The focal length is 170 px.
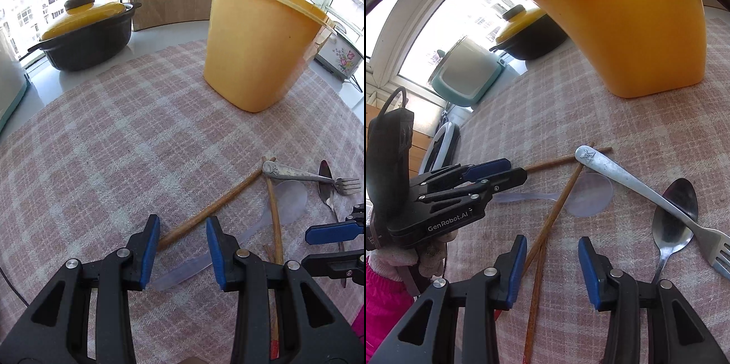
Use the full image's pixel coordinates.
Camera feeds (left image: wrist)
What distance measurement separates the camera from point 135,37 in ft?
0.780

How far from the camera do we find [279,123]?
17.5 centimetres

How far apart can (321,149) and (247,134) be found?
119 mm

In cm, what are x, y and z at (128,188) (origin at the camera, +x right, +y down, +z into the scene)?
(-4.3, 0.5, 13.4)

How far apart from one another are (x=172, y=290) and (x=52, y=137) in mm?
187

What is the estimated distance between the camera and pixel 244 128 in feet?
0.543

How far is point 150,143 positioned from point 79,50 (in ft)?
0.593

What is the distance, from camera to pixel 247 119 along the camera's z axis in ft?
0.559

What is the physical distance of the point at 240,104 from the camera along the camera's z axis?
0.551ft

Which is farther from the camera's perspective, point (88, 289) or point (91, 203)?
point (91, 203)

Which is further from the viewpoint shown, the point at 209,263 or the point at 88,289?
the point at 209,263

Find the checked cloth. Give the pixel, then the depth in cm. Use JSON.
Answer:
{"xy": [97, 157], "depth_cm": 14.1}

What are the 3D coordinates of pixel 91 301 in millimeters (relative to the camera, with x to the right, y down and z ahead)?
(-71, 95, 98)

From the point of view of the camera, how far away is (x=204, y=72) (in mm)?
180

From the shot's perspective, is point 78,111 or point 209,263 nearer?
point 209,263

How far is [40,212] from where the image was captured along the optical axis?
0.117 metres

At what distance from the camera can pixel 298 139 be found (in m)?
0.170

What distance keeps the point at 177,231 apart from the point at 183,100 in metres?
0.133
